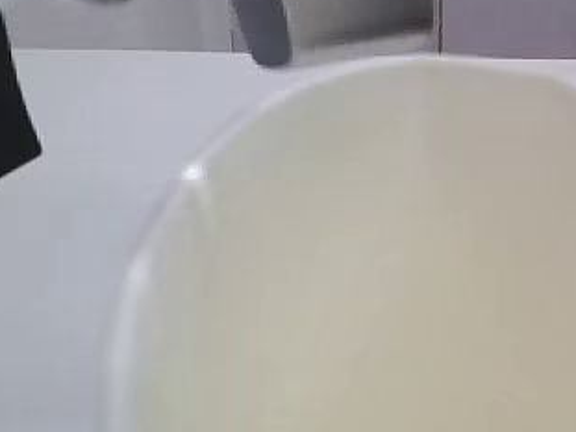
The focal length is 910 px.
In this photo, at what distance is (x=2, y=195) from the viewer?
444mm

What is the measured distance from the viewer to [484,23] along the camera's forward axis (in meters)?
1.637

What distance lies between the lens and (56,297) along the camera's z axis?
374 mm

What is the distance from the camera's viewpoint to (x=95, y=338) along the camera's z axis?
35.1cm

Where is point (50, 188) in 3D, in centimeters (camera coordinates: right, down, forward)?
(-11.0, -1.3, 44.8)

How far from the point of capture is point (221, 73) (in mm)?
545

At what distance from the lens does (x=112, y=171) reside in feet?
1.500

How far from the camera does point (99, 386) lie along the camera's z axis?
32.8 cm

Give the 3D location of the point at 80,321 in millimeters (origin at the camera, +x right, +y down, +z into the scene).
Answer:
(-78, 40, 360)

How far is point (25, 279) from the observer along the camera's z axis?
0.386m

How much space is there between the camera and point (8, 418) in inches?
12.58
